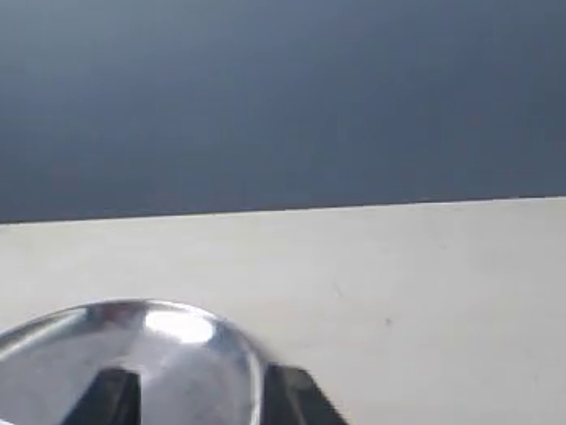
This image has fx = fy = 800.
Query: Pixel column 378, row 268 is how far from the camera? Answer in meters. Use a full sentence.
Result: Judging by eye, pixel column 378, row 268 is 0.644 m from the camera.
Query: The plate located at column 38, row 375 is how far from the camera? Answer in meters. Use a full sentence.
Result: Judging by eye, the plate located at column 38, row 375 is 0.572 m from the camera.
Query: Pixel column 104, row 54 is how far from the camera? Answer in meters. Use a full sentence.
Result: Judging by eye, pixel column 104, row 54 is 0.981 m from the camera.
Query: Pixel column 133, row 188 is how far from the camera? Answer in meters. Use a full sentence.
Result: Judging by eye, pixel column 133, row 188 is 1.070 m from the camera.
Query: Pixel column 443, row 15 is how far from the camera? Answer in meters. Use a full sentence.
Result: Judging by eye, pixel column 443, row 15 is 0.880 m from the camera.
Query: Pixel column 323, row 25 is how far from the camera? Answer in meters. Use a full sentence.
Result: Judging by eye, pixel column 323, row 25 is 0.910 m from the camera.
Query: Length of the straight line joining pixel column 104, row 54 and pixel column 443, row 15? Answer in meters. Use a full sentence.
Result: Measured in 3D, the distance from pixel column 104, row 54 to pixel column 443, row 15 is 0.405 m.
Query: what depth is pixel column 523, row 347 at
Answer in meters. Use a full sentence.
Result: From the lens, pixel column 523, row 347 is about 0.537 m away.
